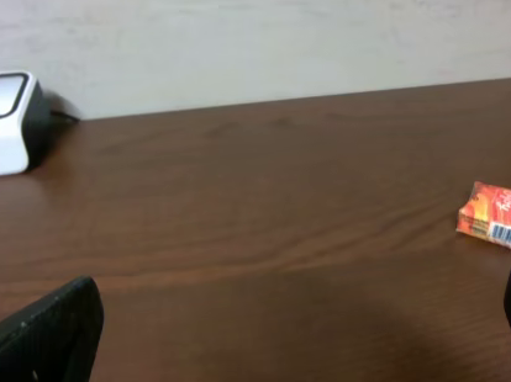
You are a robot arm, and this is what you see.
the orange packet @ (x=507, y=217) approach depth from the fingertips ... 8 in.
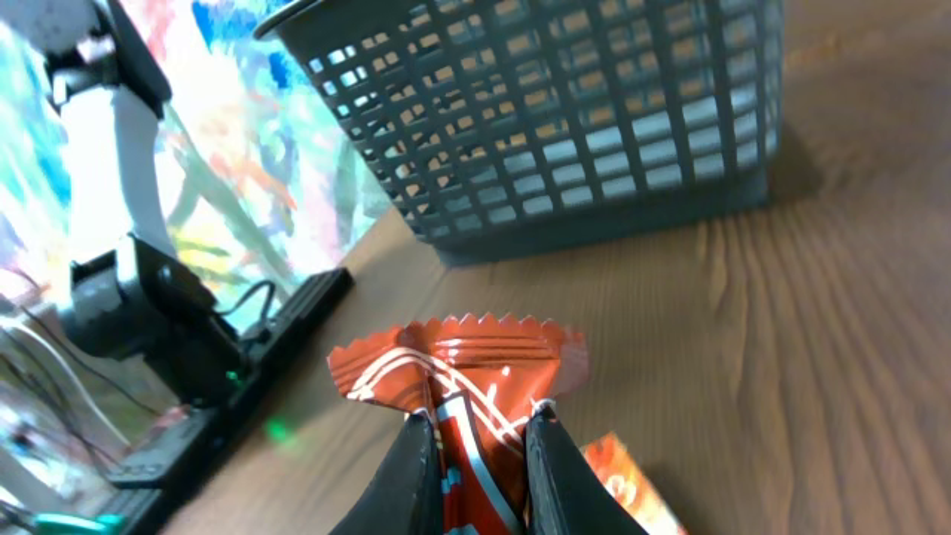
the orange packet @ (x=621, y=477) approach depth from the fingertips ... 3 in.
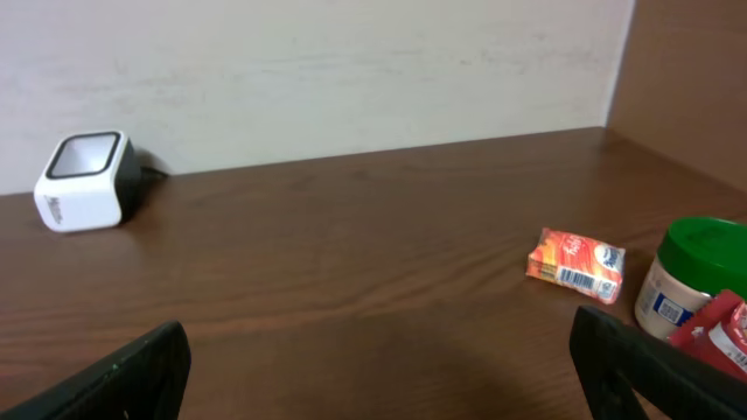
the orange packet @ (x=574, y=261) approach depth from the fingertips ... 8 in.
